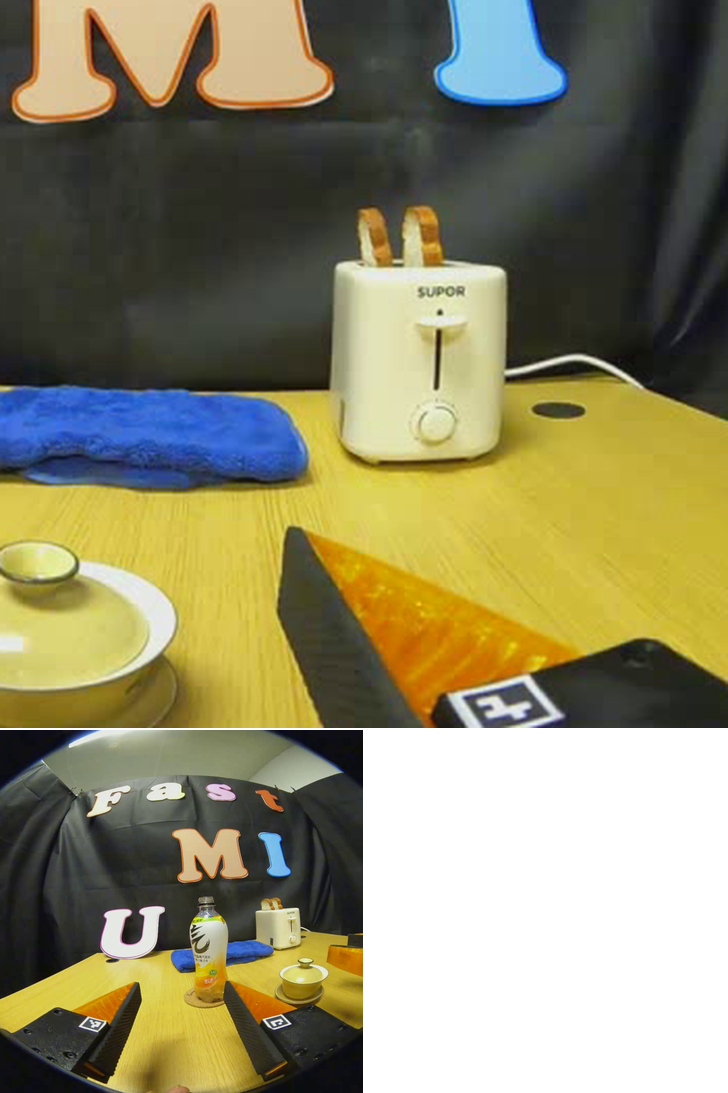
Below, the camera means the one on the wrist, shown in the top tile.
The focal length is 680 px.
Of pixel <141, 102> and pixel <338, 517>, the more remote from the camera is pixel <141, 102>.
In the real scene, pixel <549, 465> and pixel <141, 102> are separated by 61.7 cm, point to point.
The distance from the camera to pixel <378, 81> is 71.6 cm.
